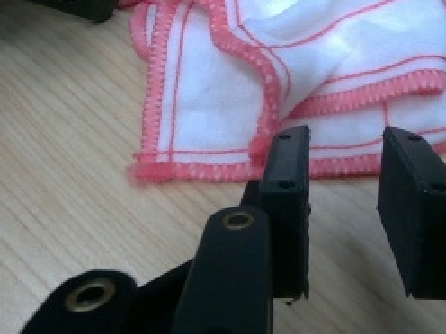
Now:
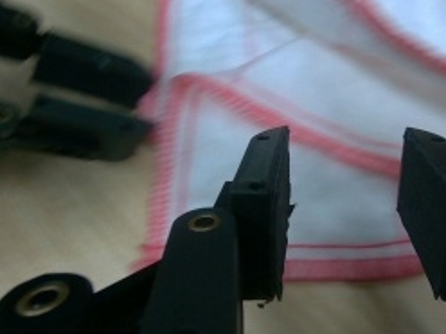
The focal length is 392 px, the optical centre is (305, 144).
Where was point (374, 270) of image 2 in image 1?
[363, 167]
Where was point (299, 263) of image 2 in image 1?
hidden
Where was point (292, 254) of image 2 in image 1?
hidden
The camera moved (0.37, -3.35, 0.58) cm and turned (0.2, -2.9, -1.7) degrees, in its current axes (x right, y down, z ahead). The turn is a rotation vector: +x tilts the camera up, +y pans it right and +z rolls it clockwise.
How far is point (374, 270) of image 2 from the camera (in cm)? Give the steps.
Match in image 1: (363, 167)
Lens distortion: small
Corrected for the turn = (363, 167) rotated by (-0.2, 2.9, 1.7) degrees = (383, 171)
Parallax in y = 171 - 270 = -99 px
Pixels from centre = 171 - 144 = 27 px
Depth = (focal length * move down - pixels from centre * move ahead) / parallax = (392 * (-3.35) - 27 * 0.58) / (-99) = (-1313.2 - 15.66) / (-99) = -1328.86 / (-99) = 13.4 cm
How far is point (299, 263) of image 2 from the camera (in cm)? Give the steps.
Match in image 1: hidden, so can't triangulate
Estimated depth ≈ 13.6 cm
